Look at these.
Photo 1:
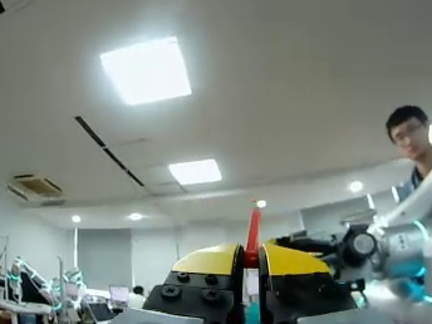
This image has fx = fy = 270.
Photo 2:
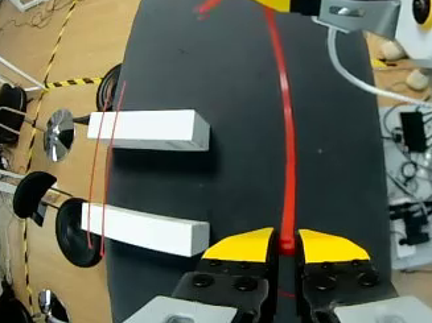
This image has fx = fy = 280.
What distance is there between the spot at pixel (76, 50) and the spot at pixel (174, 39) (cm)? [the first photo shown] Going straight from the spot at pixel (76, 50) to the spot at pixel (174, 39) covers 75 centimeters.
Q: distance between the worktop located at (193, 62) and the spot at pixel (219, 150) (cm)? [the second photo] Between the worktop located at (193, 62) and the spot at pixel (219, 150), the distance is 25 centimeters.
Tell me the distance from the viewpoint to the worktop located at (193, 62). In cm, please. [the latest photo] Looking through the camera, the worktop located at (193, 62) is about 71 centimeters away.
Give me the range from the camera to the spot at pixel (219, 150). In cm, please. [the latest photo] The z-distance from the camera to the spot at pixel (219, 150) is 64 centimeters.
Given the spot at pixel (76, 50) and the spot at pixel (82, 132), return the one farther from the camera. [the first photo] Given the spot at pixel (76, 50) and the spot at pixel (82, 132), the farther one from the lens is the spot at pixel (82, 132).
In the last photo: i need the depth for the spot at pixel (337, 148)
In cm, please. The z-distance from the camera to the spot at pixel (337, 148) is 57 centimeters.
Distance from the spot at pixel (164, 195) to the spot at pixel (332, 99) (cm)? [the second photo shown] A string stretched from the spot at pixel (332, 99) to the spot at pixel (164, 195) would measure 46 centimeters.
